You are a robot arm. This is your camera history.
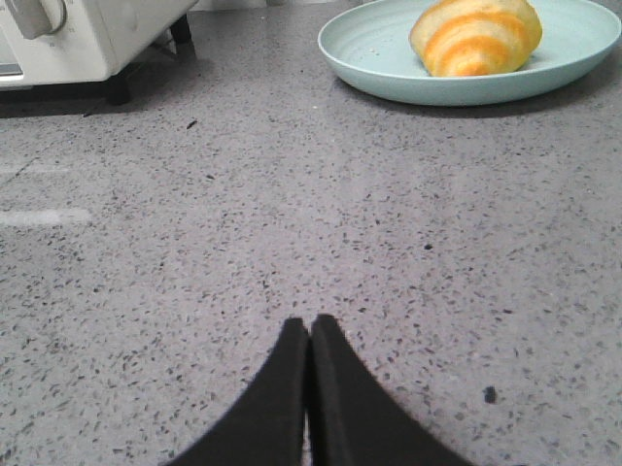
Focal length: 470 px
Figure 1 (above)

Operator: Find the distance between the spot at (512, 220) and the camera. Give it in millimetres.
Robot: 209 millimeters
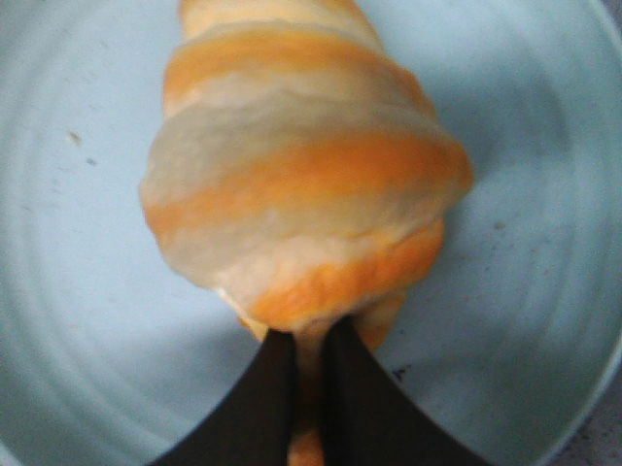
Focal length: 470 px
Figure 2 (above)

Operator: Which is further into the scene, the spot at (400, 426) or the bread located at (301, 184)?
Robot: the bread located at (301, 184)
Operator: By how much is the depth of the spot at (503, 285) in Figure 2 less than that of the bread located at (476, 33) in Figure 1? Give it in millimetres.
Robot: 149 millimeters
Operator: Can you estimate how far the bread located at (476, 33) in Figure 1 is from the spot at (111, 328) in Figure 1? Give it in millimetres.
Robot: 260 millimeters
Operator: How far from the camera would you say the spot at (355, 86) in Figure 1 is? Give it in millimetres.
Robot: 320 millimeters
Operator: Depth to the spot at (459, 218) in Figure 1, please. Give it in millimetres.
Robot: 214 millimeters
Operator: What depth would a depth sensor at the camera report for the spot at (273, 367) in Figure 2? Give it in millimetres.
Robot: 88 millimeters
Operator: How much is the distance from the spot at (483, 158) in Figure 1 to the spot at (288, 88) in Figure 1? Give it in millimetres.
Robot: 164 millimeters
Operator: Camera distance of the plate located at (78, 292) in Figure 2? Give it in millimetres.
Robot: 156 millimeters
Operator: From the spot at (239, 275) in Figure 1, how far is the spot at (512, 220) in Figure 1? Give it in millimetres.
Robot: 120 millimeters
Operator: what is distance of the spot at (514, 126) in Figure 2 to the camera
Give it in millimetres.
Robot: 155 millimeters
